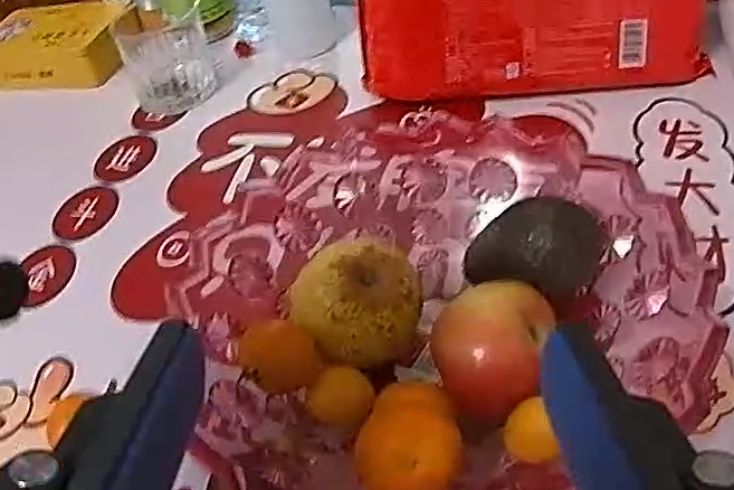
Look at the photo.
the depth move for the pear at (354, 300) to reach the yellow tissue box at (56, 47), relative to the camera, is farther
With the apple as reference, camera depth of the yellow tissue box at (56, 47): farther.
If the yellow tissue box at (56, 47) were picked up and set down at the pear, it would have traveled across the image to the right.
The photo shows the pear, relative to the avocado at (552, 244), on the left.
